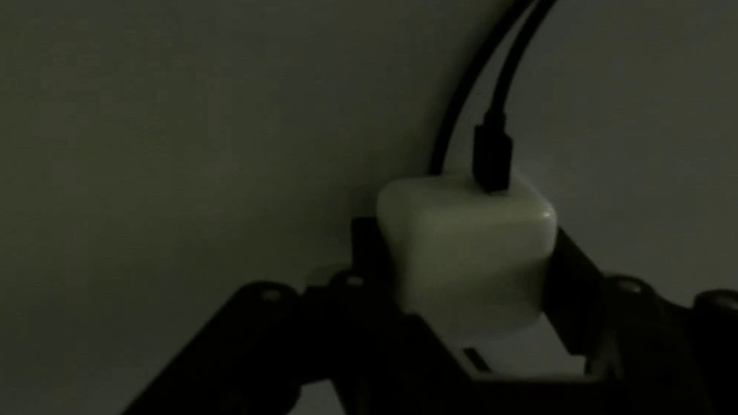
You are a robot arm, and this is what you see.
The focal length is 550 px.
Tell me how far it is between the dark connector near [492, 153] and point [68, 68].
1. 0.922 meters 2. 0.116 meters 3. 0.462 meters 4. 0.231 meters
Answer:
2
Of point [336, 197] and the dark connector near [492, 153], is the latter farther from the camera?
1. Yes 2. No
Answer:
2
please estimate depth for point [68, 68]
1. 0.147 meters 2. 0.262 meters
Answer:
1
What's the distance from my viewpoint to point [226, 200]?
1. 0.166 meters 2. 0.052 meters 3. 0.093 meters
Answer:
1
